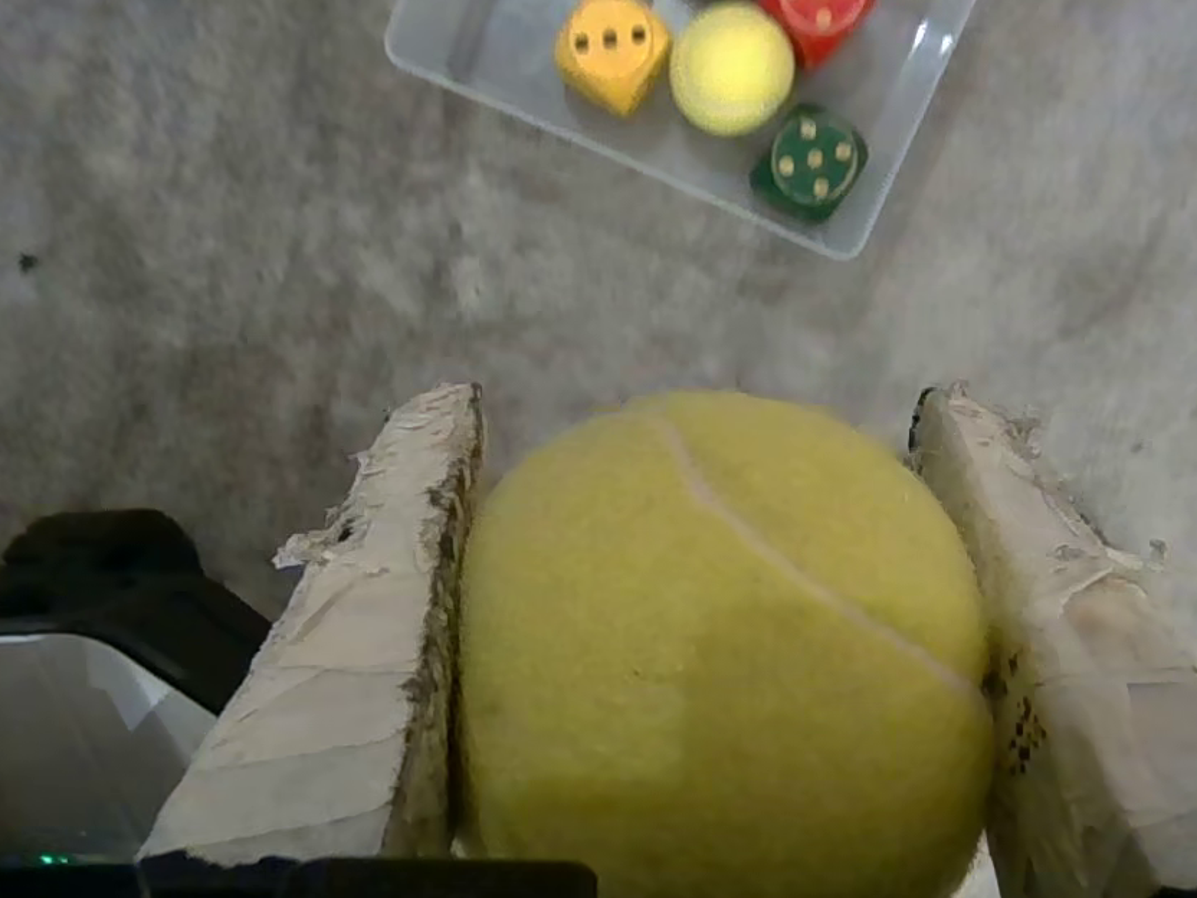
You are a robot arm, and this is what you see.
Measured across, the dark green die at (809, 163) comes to five centimetres.
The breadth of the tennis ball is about six centimetres.
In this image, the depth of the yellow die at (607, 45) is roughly forty-eight centimetres.
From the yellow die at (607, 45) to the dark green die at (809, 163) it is twelve centimetres.
